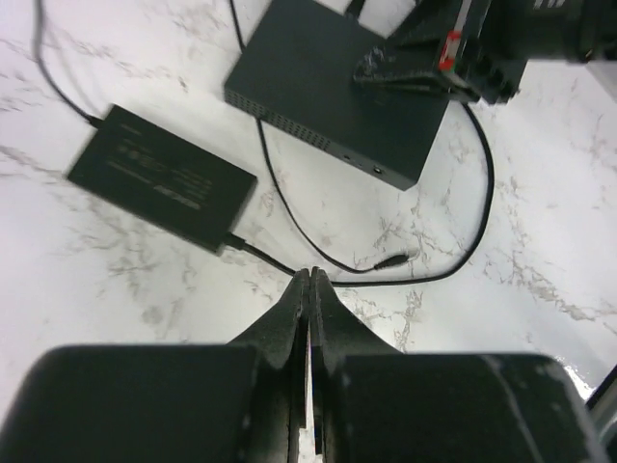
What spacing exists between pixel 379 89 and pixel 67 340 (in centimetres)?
28.0

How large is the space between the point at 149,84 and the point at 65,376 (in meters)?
0.299

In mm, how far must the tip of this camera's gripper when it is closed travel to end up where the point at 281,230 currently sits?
139

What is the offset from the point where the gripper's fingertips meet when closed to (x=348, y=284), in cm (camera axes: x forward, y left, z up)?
(13.7, -2.8, -2.0)

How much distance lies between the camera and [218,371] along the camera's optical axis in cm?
3.3

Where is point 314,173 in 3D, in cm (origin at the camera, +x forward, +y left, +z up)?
(29.5, 0.0, 4.7)

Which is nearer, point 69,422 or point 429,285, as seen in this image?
point 69,422

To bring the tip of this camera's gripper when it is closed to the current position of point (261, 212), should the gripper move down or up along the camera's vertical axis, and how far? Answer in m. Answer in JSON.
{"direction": "up", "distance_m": 0.034}

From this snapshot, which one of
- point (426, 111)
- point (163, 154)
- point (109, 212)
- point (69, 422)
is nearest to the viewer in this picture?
point (69, 422)

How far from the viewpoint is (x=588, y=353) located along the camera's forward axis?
314mm

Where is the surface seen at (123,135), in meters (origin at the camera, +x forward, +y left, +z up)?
(0.239, 0.121, 0.062)

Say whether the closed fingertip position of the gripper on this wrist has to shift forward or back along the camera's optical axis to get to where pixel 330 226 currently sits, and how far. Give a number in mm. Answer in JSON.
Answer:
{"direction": "forward", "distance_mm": 142}

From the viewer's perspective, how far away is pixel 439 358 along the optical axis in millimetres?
33

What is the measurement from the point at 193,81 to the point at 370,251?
19.0 centimetres

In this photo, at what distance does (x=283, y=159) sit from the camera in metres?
0.293

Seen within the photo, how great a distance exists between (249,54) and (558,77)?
287 millimetres

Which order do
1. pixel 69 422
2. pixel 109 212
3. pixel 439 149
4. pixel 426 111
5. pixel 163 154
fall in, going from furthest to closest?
pixel 439 149 → pixel 426 111 → pixel 109 212 → pixel 163 154 → pixel 69 422

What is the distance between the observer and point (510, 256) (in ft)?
1.031

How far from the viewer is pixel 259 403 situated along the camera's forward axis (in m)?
0.042

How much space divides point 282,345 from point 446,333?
249 millimetres

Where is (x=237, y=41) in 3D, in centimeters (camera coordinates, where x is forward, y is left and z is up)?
(30.0, 6.1, 15.3)

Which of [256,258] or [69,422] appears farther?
[256,258]

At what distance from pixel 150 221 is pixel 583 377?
1.174 ft

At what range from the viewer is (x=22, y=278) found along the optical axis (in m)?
0.250

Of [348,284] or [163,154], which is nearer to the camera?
[163,154]

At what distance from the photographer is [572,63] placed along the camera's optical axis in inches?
7.62

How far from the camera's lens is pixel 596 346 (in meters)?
0.316
